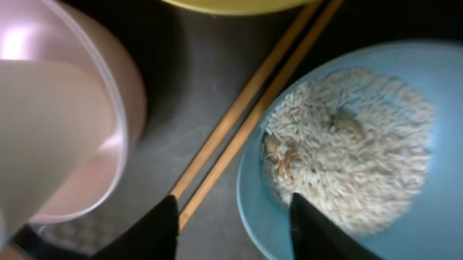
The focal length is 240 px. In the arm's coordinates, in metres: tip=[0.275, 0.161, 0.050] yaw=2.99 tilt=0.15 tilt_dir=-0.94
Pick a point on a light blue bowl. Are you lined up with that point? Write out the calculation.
Light blue bowl: at (423, 237)
Spot straight below the gripper: (238, 156)
Error right in the image ≈ 0.113 m
Error up in the image ≈ -0.041 m
Image right, in the arm's axes = (cos(yaw), sin(yaw)) = (cos(2.99), sin(2.99)) = (-0.989, 0.151)
Image up, in the arm's axes = (-sin(yaw), cos(yaw)) = (-0.151, -0.989)
Move = error right × image right + error up × image up = 0.113 × (-0.989, 0.151) + (-0.041) × (-0.151, -0.989) = (-0.106, 0.058) m
New position = tip + move = (0.275, 0.161) + (-0.106, 0.058) = (0.169, 0.219) m
Distance to move = √((-0.106)² + 0.058²) = 0.121 m
Lined up (within 0.02 m)? 0.121 ≥ 0.02, so no
